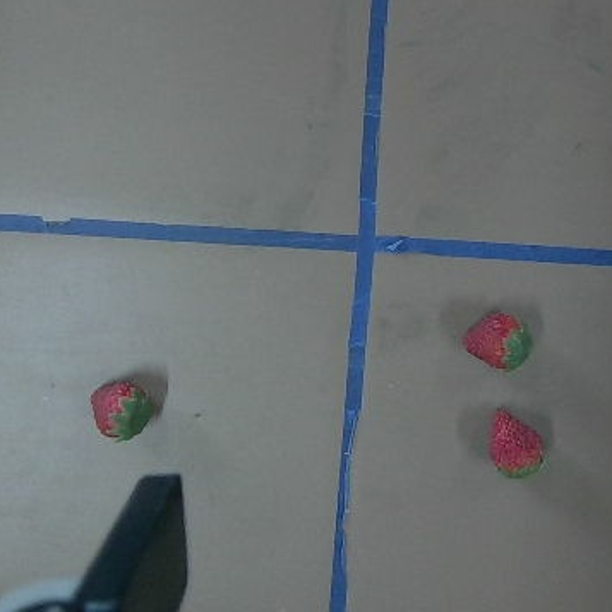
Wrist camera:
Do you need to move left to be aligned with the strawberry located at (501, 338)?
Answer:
No
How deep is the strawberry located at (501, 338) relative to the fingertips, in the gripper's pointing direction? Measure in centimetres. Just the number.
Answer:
29.2
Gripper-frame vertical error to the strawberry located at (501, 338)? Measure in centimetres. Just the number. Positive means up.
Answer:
-5.0
